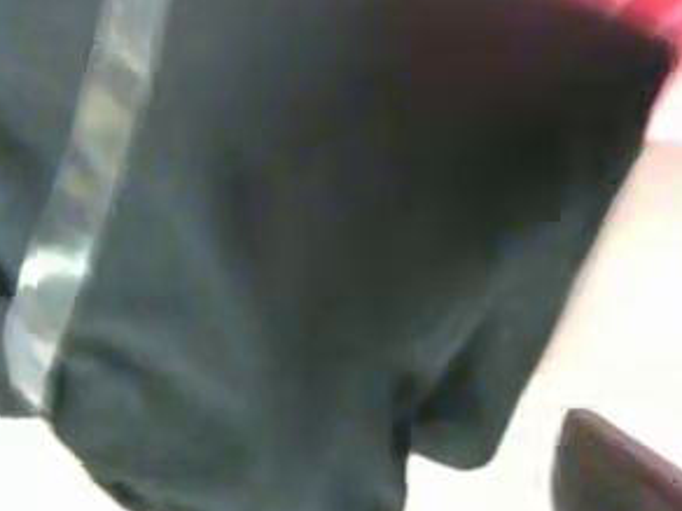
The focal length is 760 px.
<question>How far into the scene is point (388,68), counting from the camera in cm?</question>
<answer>13.5 cm</answer>
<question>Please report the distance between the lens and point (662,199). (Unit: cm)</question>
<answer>18.7 cm</answer>
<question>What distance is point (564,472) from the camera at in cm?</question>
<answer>9.8 cm</answer>
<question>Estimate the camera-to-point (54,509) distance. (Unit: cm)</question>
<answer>24.1 cm</answer>
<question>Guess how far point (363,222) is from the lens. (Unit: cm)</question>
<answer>14.0 cm</answer>
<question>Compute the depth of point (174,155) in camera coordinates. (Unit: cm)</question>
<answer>14.2 cm</answer>
